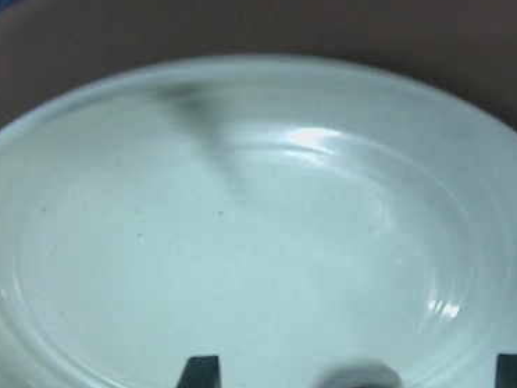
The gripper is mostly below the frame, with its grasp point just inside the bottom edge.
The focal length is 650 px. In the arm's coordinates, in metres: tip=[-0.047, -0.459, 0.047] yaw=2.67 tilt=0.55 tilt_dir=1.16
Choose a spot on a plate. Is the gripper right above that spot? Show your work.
Plate: at (318, 223)
Spot straight below the gripper: (346, 244)
Gap right in the image ≈ -0.008 m
Gap up in the image ≈ 0.009 m
Image right, in the arm's axes = (cos(yaw), sin(yaw)) = (cos(2.67), sin(2.67)) = (-0.891, 0.454)
Image up, in the arm's axes = (-sin(yaw), cos(yaw)) = (-0.454, -0.891)
Move = gap right × image right + gap up × image up = -0.008 × (-0.891, 0.454) + 0.009 × (-0.454, -0.891) = (0.003, -0.012) m
Target = tip + move = (-0.047, -0.459) + (0.003, -0.012) = (-0.044, -0.471) m
Length of the move = √(0.003² + (-0.012)²) = 0.012 m
Lined up (within 0.02 m)? 0.012 < 0.02, so yes
